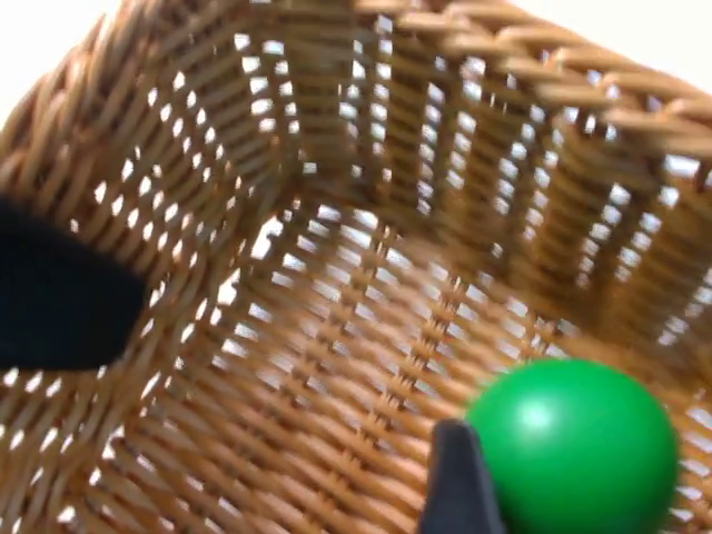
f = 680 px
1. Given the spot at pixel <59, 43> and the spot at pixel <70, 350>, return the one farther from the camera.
That would be the spot at pixel <59, 43>.
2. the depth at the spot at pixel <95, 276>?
Maybe 6 inches.
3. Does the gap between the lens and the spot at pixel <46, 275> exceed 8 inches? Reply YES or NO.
NO.
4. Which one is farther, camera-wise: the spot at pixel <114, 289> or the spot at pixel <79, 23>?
The spot at pixel <79, 23> is farther.
